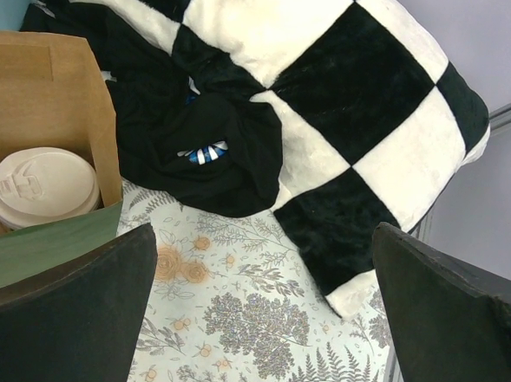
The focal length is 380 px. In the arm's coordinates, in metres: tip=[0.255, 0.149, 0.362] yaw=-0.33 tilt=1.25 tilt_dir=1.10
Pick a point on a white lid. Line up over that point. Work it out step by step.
White lid: at (43, 184)
Spot straight below the gripper: (148, 289)
Offset right in the picture ≈ -0.114 m
Offset up in the picture ≈ 0.077 m
Picture right, in the arm's axes = (cos(yaw), sin(yaw)) = (cos(-0.33), sin(-0.33)) = (0.946, -0.324)
Picture up, in the arm's axes = (-sin(yaw), cos(yaw)) = (0.324, 0.946)
Move = offset right · picture right + offset up · picture up = -0.114 · (0.946, -0.324) + 0.077 · (0.324, 0.946) = (-0.083, 0.110) m
Target = tip + move = (0.255, 0.149) + (-0.083, 0.110) = (0.172, 0.259) m
Length of the move = √((-0.083)² + 0.110²) = 0.138 m
Lined up already (within 0.02 m)? 0.138 ≥ 0.02, so no
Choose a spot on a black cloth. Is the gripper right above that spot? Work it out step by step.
Black cloth: at (227, 186)
Spot straight below the gripper: (148, 289)
Offset right in the picture ≈ 0.078 m
Offset up in the picture ≈ 0.125 m
Picture right, in the arm's axes = (cos(yaw), sin(yaw)) = (cos(-0.33), sin(-0.33)) = (0.946, -0.324)
Picture up, in the arm's axes = (-sin(yaw), cos(yaw)) = (0.324, 0.946)
Move = offset right · picture right + offset up · picture up = 0.078 · (0.946, -0.324) + 0.125 · (0.324, 0.946) = (0.114, 0.093) m
Target = tip + move = (0.255, 0.149) + (0.114, 0.093) = (0.369, 0.242) m
Length of the move = √(0.114² + 0.093²) = 0.147 m
Lined up (within 0.02 m)? 0.147 ≥ 0.02, so no
